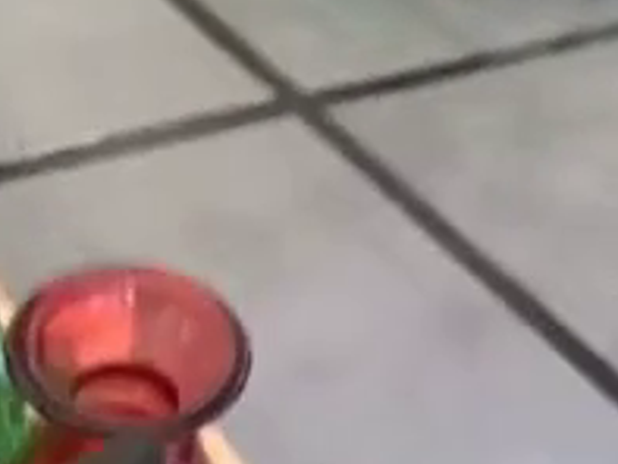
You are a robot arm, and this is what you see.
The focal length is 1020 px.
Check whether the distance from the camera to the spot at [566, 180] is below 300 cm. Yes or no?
Yes.
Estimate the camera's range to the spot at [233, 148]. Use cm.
221 cm or so.
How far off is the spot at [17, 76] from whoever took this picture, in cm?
It's roughly 226 cm from the lens.
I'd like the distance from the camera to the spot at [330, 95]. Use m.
Roughly 2.44 m from the viewpoint.
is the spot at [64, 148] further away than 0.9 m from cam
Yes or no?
Yes.
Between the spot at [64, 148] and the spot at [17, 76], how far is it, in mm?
roughly 279 mm
